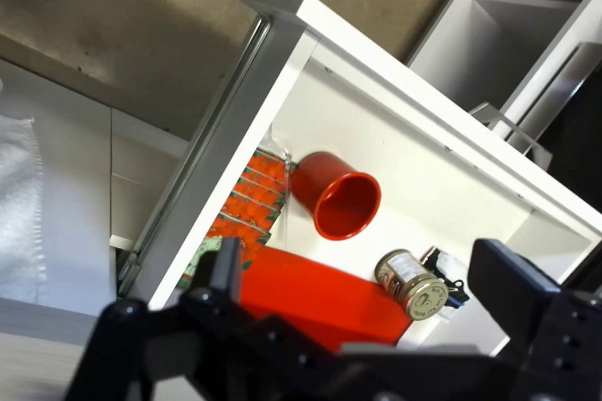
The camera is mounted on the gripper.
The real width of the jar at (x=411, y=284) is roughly 6.6 cm.
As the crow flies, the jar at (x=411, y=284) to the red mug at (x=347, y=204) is 17.4 cm.
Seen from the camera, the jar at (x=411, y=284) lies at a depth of 63.0 cm.
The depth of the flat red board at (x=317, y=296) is 65.8 cm.
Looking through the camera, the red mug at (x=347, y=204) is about 56.5 cm away.
